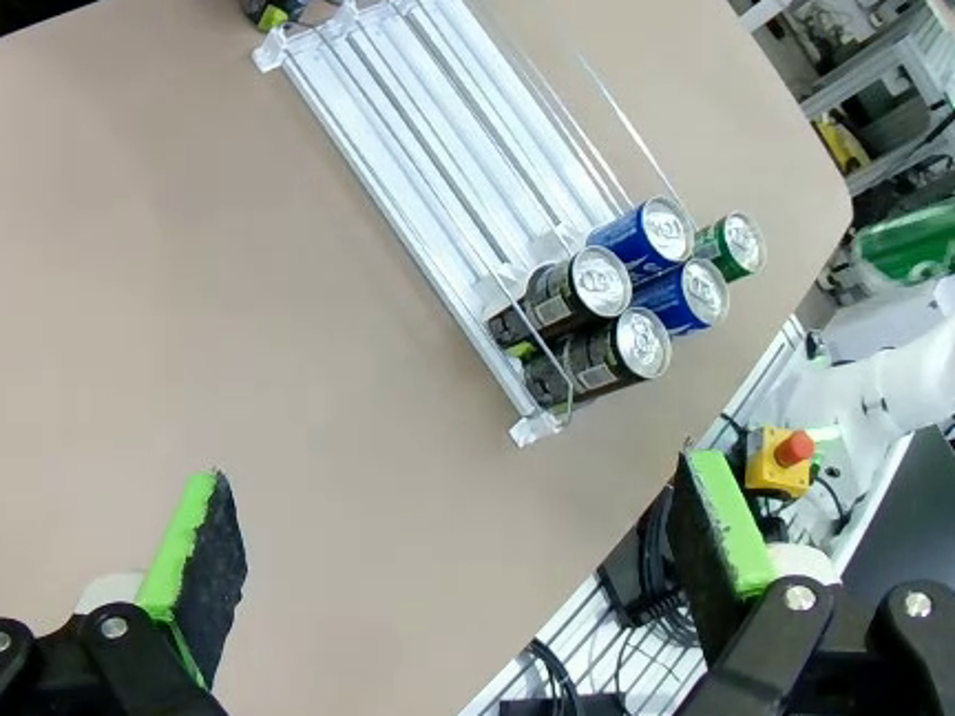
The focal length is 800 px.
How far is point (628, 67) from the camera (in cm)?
84.5
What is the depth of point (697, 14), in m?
0.96
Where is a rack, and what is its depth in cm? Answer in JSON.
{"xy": [447, 122], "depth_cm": 68.5}
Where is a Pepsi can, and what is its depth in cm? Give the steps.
Location: (653, 239)
Opposite edges: (628, 213), (662, 273)
Apparent size = √((662 − 628)² + (273 − 213)²) = 69 px
Physical size ≈ 5.0 cm
Depth = focal length × physical size / apparent size = 800 × 5.0 / 69 = 58.0 cm
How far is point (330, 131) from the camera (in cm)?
63.1
